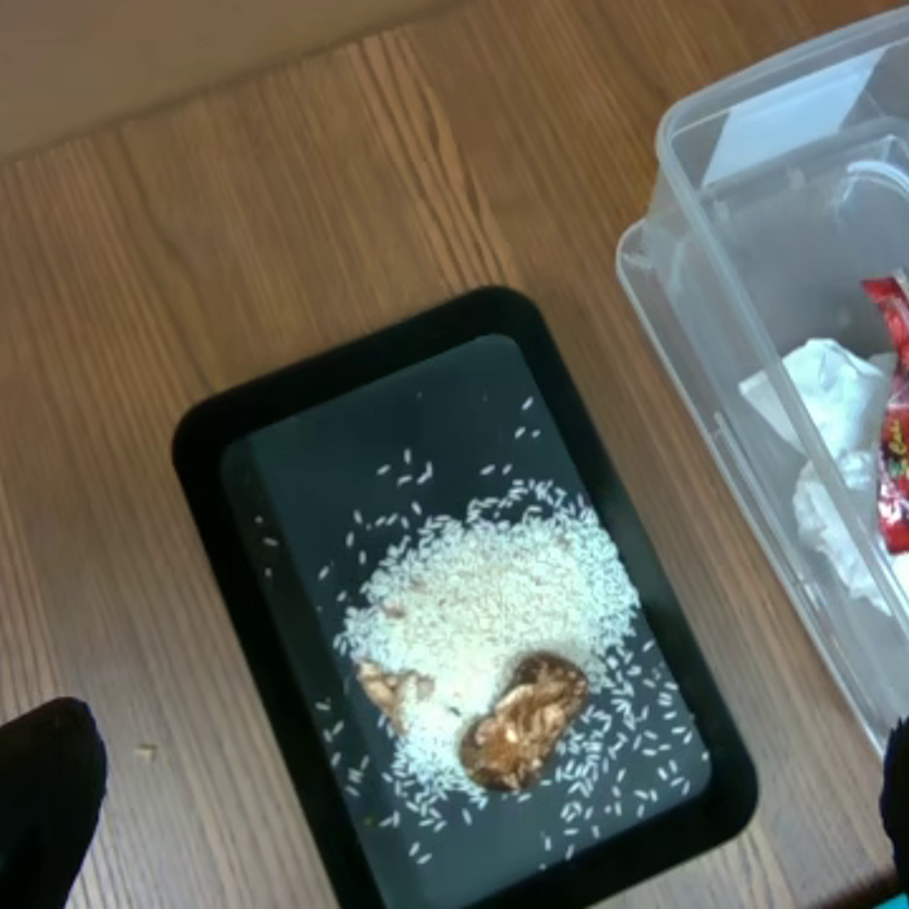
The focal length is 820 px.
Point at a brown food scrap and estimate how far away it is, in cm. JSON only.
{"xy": [508, 743], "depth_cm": 38.0}
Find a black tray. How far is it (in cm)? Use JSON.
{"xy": [425, 390], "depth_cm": 42.3}
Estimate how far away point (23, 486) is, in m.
0.411
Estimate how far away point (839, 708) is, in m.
0.397
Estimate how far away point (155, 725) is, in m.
0.389
